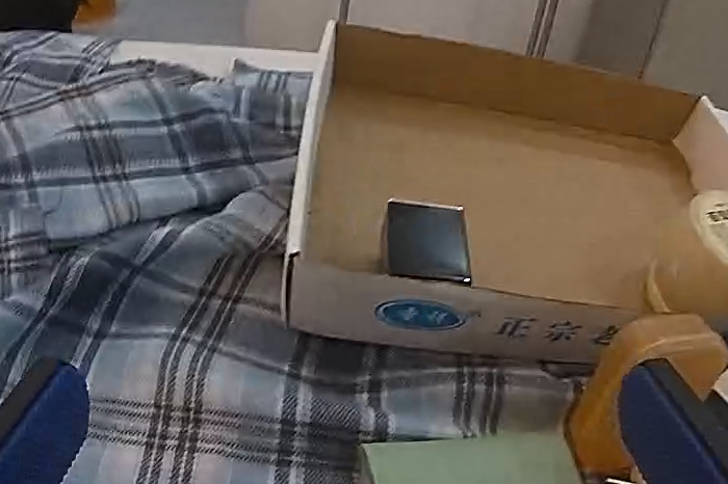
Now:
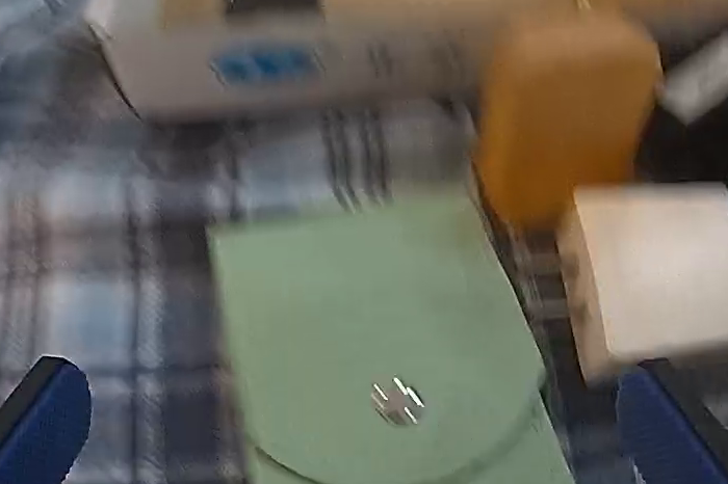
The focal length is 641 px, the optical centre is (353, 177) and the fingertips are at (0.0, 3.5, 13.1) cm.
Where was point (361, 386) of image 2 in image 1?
out of view
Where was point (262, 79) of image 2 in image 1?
[413, 322]
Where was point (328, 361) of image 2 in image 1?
out of view
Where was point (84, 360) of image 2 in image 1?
out of view
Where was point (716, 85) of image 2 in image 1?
out of view
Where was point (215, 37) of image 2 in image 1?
[386, 285]
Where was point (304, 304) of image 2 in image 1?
out of view
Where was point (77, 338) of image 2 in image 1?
out of view
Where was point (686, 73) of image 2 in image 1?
out of view
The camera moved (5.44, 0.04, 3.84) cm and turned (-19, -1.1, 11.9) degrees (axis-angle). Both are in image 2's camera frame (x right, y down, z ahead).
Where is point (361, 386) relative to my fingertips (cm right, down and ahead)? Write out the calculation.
Same point in image 1: out of view, so can't triangulate
Estimated depth ~ 13.7 cm
Right of the camera = (x - centre x) * depth / focal length = (361 - 353) * 13.7 / 641 = 0.2 cm
Down from the camera = (y - centre y) * depth / focal length = (386 - 177) * 13.7 / 641 = 4.5 cm
Offset = (right, down, depth) - fingertips = (0.2, 4.5, 13.7) - (0.0, 3.5, 13.1) = (0.2, 1.0, 0.6) cm
If I closed now, would that point be between the fingertips? maybe
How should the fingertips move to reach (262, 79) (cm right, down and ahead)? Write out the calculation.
Same point in image 1: (413, 322)
Lens distortion: small
Without the rotation = (413, 322) rotated by (19, 1.1, -11.9) degrees = (431, 92)
Disparity in x = 431 - 262 = 169 px
Pixels from centre = 431 - 353 = 78 px
Depth = (focal length * move right - pixels from centre * move ahead) / disparity = (641 * 5.44 - 78 * 3.84) / 169 = (3487.04 - 299.52) / 169 = 3187.52 / 169 = 18.9 cm
Right of the camera = (x - centre x) * depth / focal length = (262 - 353) * 18.9 / 641 = -2.7 cm
Down from the camera = (y - centre y) * depth / focal length = (79 - 177) * 18.9 / 641 = -2.9 cm
Offset = (right, down, depth) - fingertips = (-2.7, -2.9, 18.9) - (0.0, 3.5, 13.1) = (-2.7, -6.4, 5.8) cm
If I closed now, would that point be between the fingertips? no
